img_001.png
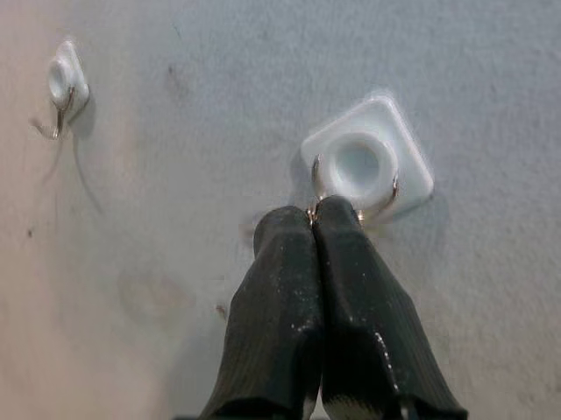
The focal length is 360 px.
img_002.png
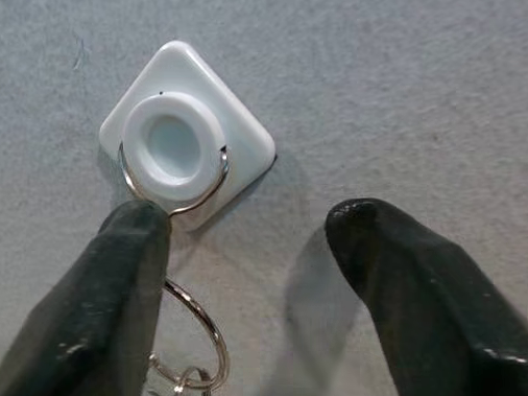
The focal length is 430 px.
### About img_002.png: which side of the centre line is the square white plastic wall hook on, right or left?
left

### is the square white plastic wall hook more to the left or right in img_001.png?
right

